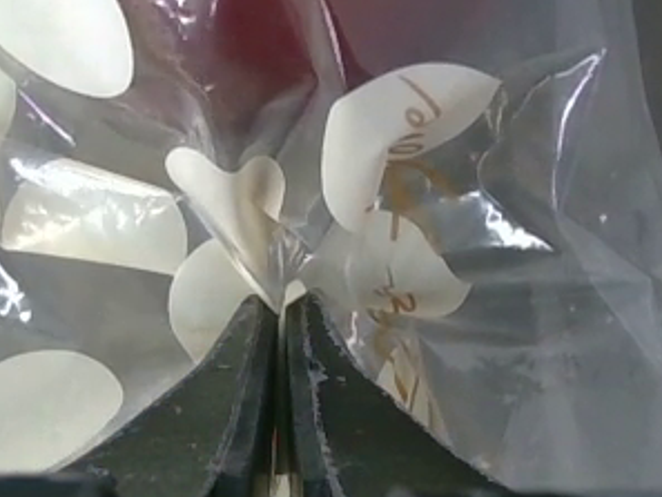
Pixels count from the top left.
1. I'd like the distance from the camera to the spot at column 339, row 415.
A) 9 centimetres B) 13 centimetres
A)
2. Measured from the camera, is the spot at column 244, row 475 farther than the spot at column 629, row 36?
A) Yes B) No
B)
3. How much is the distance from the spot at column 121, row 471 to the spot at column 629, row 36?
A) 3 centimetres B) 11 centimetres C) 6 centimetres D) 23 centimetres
B)
